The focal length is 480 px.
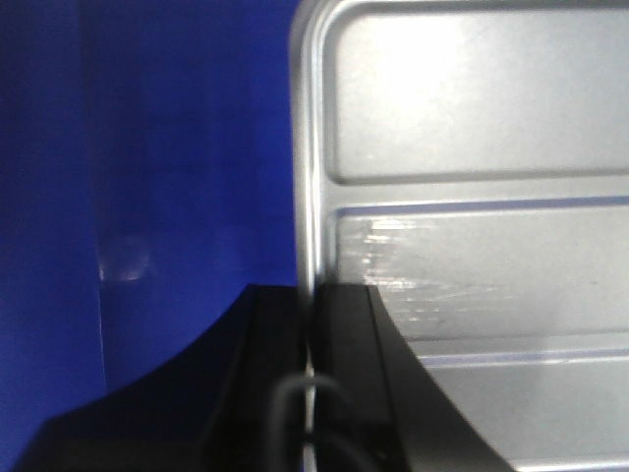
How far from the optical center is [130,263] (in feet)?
0.907

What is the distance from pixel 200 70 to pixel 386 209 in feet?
0.600

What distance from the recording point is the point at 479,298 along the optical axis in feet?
0.436

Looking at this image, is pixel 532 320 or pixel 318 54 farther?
pixel 532 320

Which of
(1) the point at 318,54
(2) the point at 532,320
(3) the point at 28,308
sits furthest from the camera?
(3) the point at 28,308

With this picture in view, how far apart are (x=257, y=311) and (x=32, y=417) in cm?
19.4

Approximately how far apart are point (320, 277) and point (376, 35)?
57 mm

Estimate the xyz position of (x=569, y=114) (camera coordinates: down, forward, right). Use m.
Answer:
(-0.024, 0.119, 0.065)

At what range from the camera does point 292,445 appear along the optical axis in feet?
0.261

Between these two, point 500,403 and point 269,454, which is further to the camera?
point 500,403

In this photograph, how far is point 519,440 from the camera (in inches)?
5.45

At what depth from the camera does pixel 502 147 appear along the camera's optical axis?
0.395 feet

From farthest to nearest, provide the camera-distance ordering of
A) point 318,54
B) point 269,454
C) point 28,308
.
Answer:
point 28,308, point 318,54, point 269,454

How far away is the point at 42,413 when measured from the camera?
235 mm

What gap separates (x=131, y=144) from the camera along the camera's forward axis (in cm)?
26.9

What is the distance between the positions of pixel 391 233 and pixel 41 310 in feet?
0.646

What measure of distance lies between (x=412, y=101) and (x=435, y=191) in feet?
0.075

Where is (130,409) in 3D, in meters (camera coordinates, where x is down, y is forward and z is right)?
(0.025, 0.061, -0.022)

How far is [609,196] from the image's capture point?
0.127 m

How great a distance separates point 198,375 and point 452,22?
9.4 centimetres

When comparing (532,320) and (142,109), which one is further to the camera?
(142,109)

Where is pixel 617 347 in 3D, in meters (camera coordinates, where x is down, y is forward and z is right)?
(0.038, 0.137, 0.088)

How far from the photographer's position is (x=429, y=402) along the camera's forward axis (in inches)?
2.81
